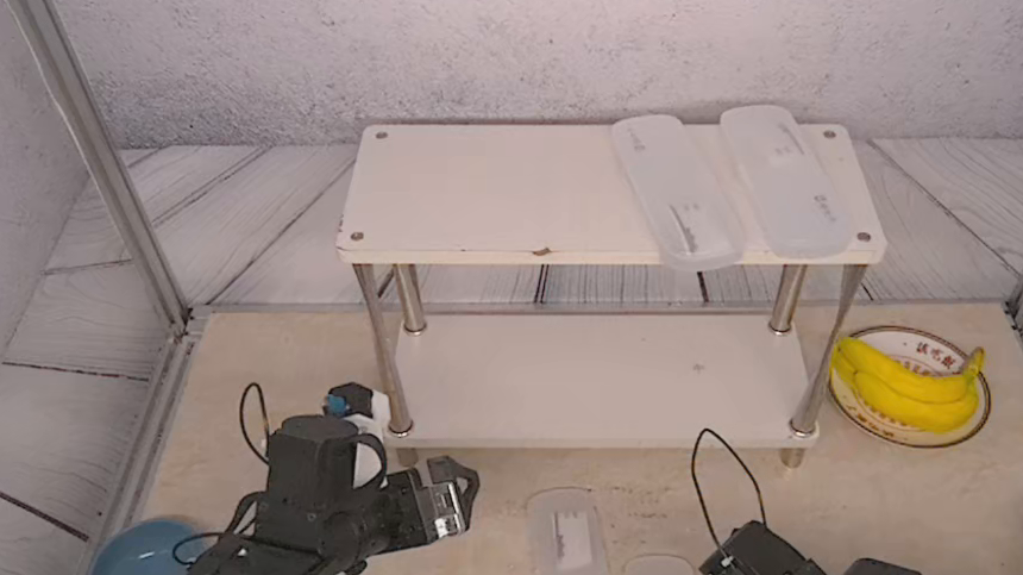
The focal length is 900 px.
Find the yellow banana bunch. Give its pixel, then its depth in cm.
(909, 397), 106.2 cm
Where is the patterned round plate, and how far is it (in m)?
(920, 351), 1.172 m
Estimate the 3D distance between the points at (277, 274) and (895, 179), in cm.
82.3
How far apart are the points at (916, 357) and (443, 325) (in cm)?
61.4
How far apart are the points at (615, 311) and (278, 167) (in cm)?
48.2
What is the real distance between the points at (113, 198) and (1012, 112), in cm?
107.9
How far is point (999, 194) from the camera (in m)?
1.14
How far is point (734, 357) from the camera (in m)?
1.10
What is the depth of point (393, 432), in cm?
102.4
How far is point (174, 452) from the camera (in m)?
1.11
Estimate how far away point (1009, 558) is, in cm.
98.6
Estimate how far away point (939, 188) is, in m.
1.14
